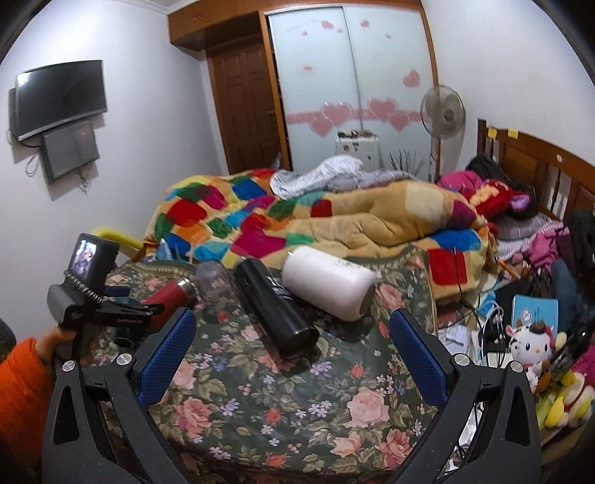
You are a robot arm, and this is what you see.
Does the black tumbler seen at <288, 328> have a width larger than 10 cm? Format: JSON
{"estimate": false}
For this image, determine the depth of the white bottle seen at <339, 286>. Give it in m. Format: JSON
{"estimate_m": 0.303}
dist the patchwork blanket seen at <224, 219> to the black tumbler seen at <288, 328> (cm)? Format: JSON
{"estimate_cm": 72.9}
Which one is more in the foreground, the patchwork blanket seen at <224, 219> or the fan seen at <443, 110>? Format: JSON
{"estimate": "patchwork blanket"}
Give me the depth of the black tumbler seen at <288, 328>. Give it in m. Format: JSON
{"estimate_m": 0.277}
